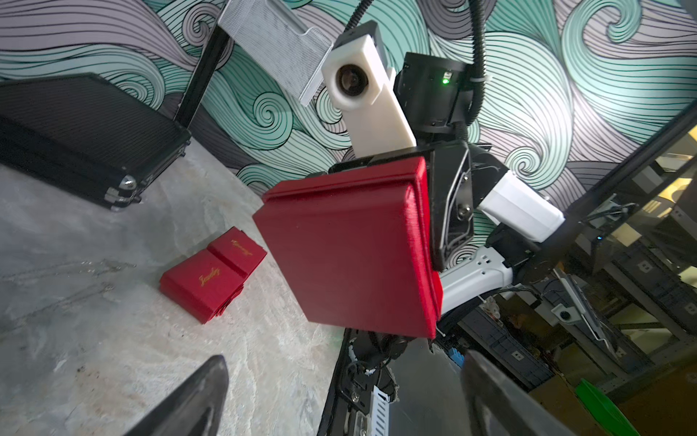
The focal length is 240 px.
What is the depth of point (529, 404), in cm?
6.7
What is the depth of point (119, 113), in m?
0.468
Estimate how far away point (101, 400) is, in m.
0.237
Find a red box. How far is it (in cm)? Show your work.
Pixel: (199, 283)
Edge pixels: (177, 265), (228, 304)
Size in the image = √((228 − 177)² + (304 − 265)²) = 64 px
Physical size ≈ 9.0 cm
Distance = focal length × physical size / size in the image = 240 × 9.0 / 64 = 33.8 cm
